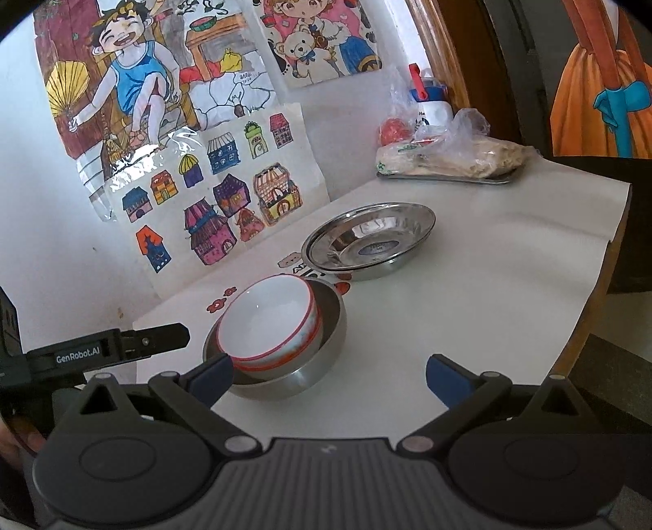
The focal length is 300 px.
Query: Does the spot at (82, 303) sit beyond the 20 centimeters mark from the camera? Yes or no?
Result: yes
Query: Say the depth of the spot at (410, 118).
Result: roughly 52.6 centimeters
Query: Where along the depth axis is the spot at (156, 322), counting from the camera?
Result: roughly 42.9 centimeters
